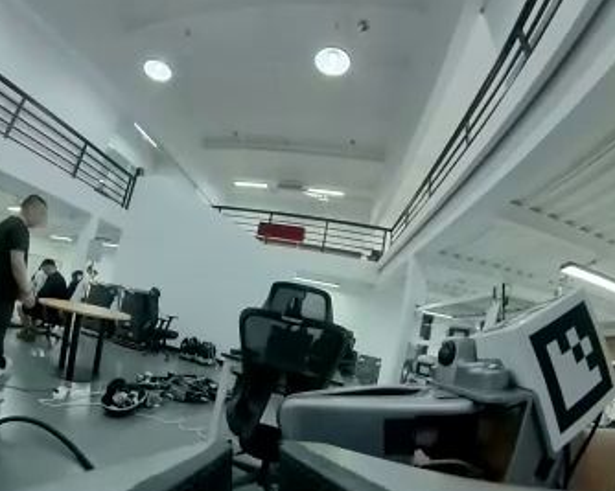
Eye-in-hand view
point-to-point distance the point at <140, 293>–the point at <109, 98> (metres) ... 4.5
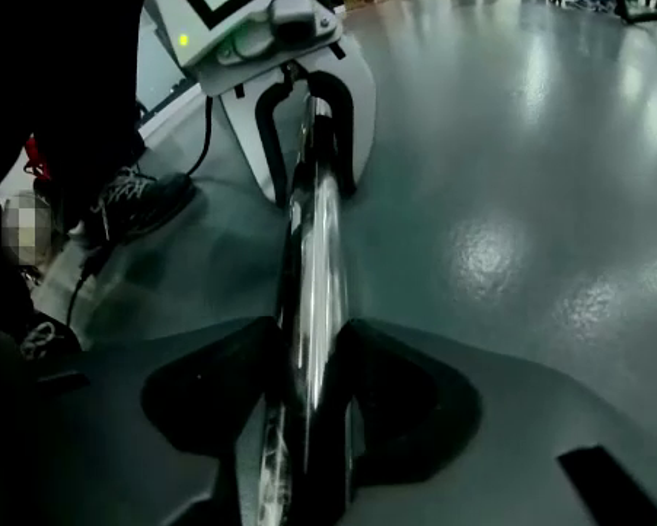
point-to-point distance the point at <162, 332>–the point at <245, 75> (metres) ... 0.2
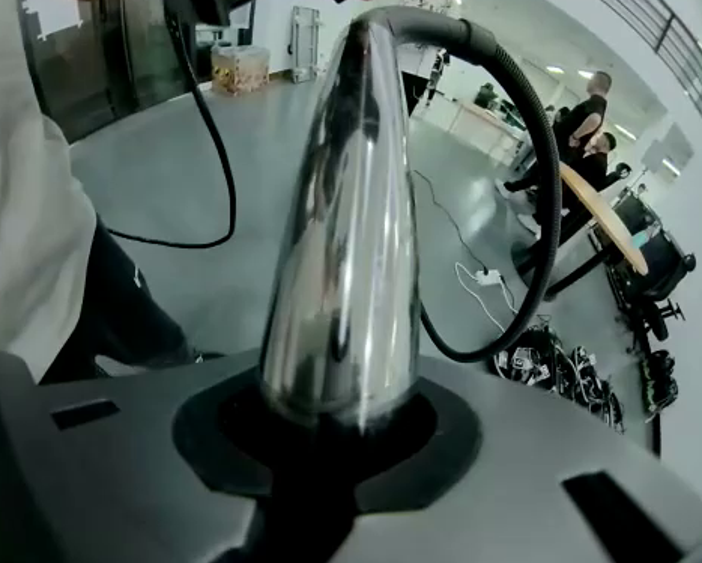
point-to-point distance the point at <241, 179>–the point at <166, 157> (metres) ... 0.7
